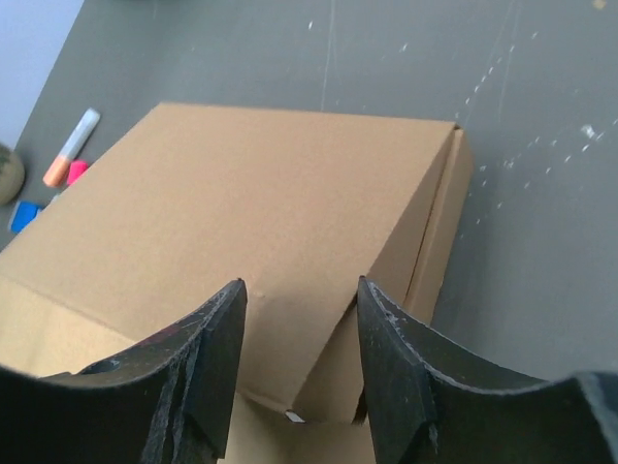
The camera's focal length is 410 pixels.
Question: Point 432,50 and point 524,150: which is further from the camera?
Answer: Point 432,50.

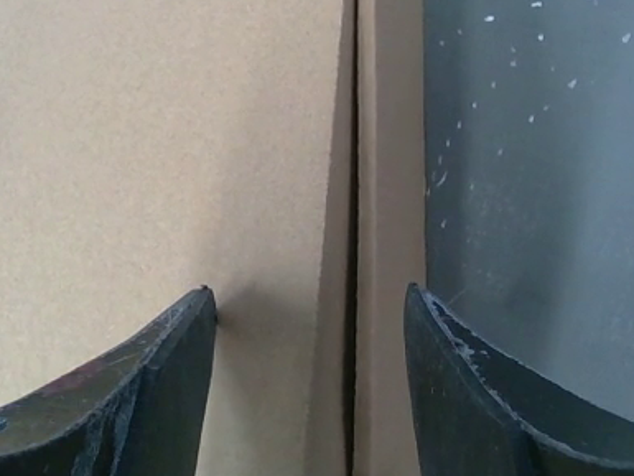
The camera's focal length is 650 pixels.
Question: Point 514,20 and point 536,378: which is further from the camera?
Answer: Point 514,20.

